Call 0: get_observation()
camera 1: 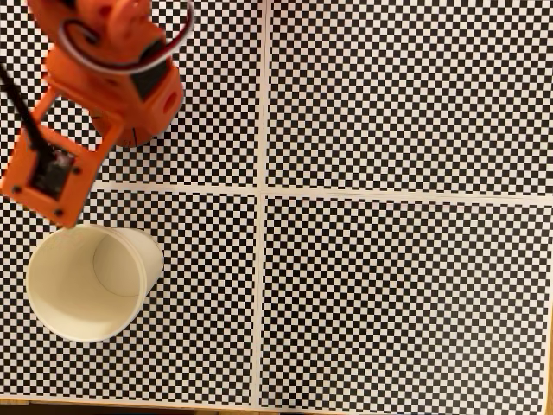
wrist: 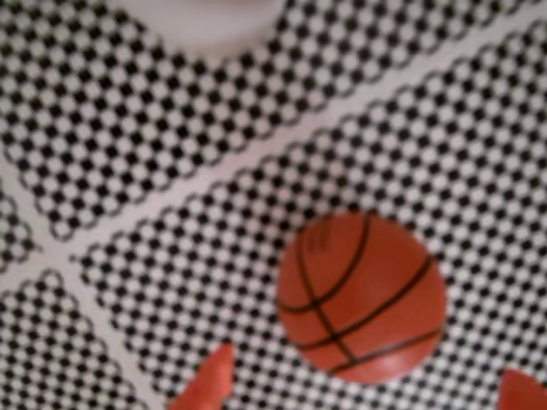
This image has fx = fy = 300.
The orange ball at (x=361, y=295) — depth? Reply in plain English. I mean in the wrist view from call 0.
Close to 0.082 metres.
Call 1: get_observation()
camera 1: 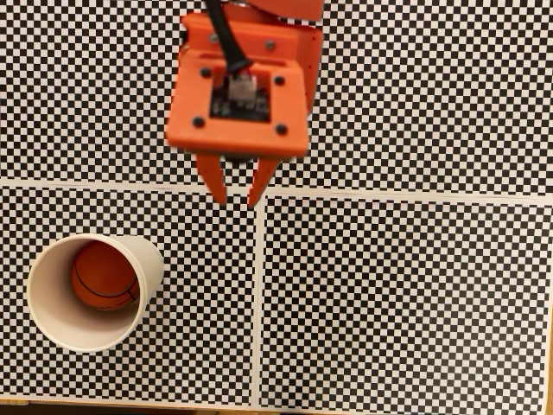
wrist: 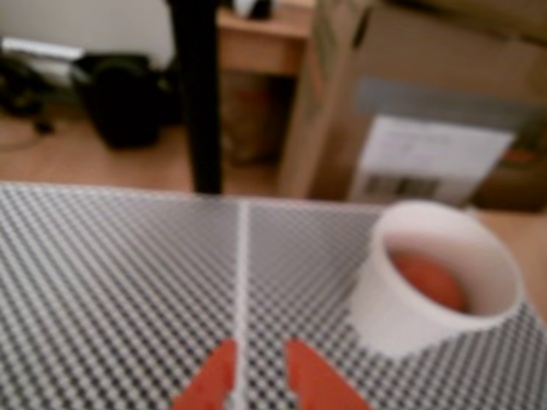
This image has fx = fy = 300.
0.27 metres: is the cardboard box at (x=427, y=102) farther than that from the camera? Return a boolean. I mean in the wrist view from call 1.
True
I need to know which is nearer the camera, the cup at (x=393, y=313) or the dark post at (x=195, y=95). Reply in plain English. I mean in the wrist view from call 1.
Looks like the cup.
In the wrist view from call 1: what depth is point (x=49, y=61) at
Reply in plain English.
1.241 metres, roughly.
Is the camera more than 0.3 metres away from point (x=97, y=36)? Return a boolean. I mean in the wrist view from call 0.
False
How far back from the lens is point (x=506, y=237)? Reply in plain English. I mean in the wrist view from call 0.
The camera is 0.141 metres from point (x=506, y=237).
